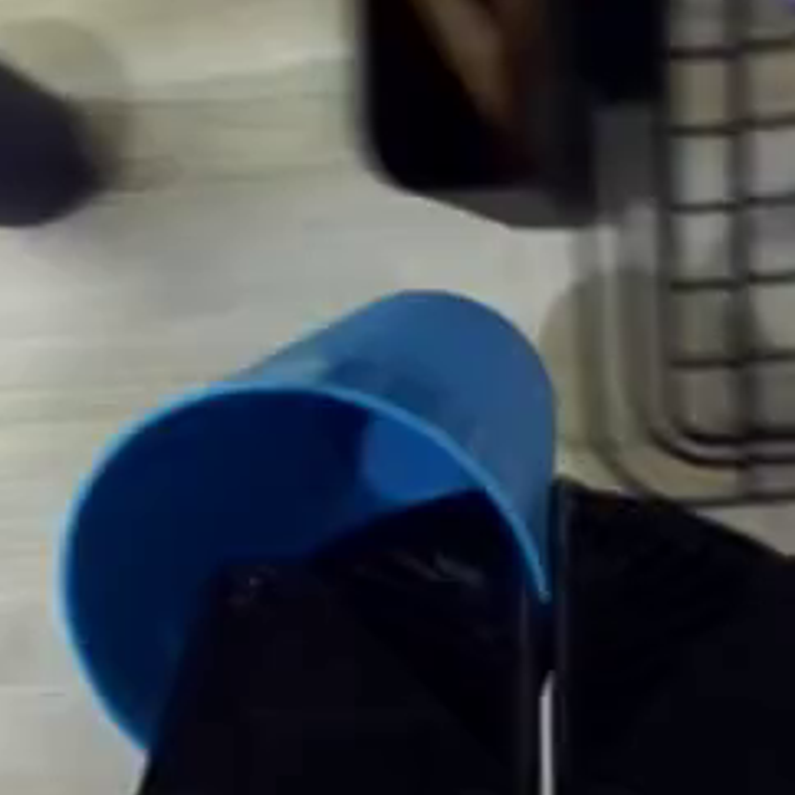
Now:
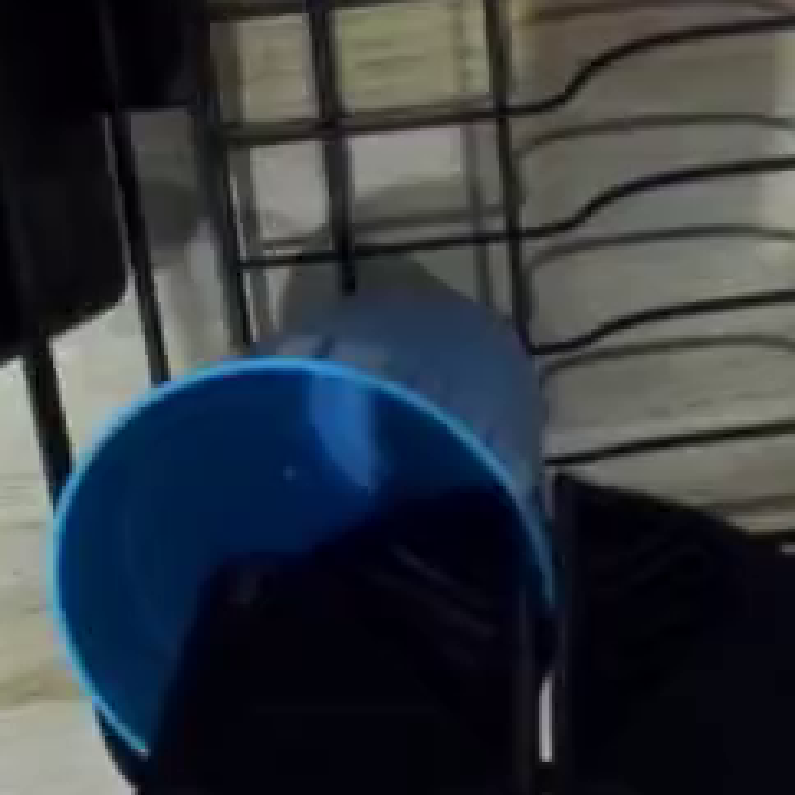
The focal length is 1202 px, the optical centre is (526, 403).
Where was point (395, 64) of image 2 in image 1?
[788, 88]
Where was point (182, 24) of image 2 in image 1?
[658, 55]
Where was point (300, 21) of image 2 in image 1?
[724, 66]
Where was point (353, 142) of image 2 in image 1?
[756, 139]
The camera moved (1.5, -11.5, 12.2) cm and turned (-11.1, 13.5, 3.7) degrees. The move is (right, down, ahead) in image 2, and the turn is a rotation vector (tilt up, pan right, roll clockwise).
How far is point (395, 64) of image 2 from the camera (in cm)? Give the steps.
Same point in image 1: (788, 88)
Lens distortion: small
With the camera's turn undone = (788, 88) rotated by (11.1, -13.5, -3.7) degrees = (479, -176)
Disparity in y = -176 − 64 = -240 px
Pixels from centre = -176 − 403 = -579 px
Depth = (focal length × move down − pixels from centre × move ahead) / disparity = (1202 × (-11.5) − (-579) × 12.2) / (-240) = (-13823 − (-7063.8)) / (-240) = -6759.2 / (-240) = 28.2 cm
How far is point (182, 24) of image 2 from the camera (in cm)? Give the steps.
Same point in image 1: (658, 55)
Lens distortion: small
With the camera's turn undone = (658, 55) rotated by (11.1, -13.5, -3.7) degrees = (339, -218)
Disparity in y = -218 − 24 = -242 px
Pixels from centre = -218 − 403 = -621 px
Depth = (focal length × move down − pixels from centre × move ahead) / disparity = (1202 × (-11.5) − (-621) × 12.2) / (-242) = (-13823 − (-7576.2)) / (-242) = -6246.8 / (-242) = 25.8 cm
